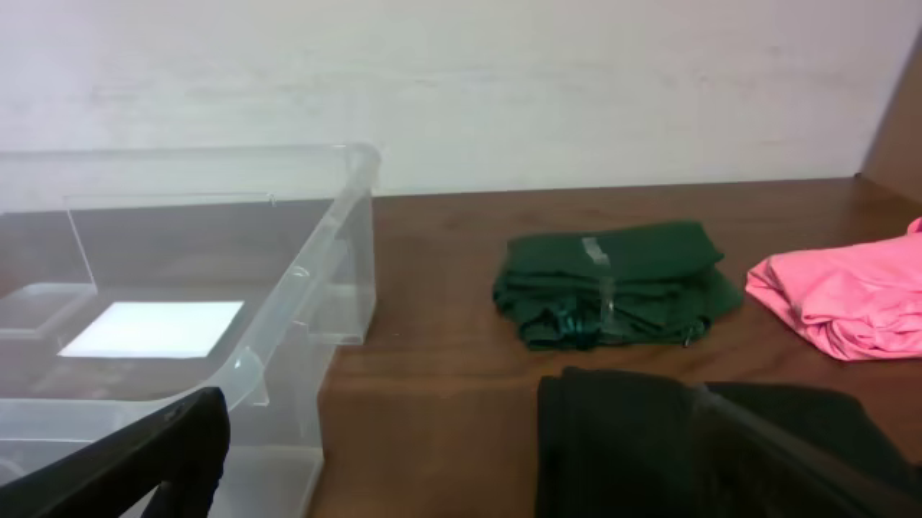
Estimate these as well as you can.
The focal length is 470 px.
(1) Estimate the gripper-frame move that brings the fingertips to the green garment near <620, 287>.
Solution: 11.9cm right, 9.2cm down and 23.4cm forward
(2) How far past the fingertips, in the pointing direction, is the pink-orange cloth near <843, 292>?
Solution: About 22.6cm
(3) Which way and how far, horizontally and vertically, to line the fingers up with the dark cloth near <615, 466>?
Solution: 8.0cm right and 12.3cm down
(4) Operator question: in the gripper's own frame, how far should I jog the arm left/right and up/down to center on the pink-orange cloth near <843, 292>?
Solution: 28.0cm right and 9.2cm down
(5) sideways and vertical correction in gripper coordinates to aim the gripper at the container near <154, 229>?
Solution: 27.5cm left and 8.0cm down
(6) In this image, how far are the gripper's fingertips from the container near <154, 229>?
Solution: About 42.8cm
